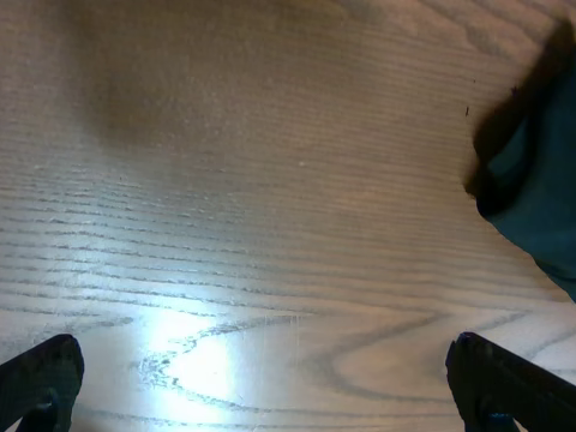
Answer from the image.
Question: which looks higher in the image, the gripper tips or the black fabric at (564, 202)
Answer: the black fabric at (564, 202)

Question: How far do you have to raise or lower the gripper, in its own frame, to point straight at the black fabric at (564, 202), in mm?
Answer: down 27 mm

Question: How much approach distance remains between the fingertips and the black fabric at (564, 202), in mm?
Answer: 154 mm

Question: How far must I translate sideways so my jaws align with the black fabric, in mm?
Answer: right 189 mm

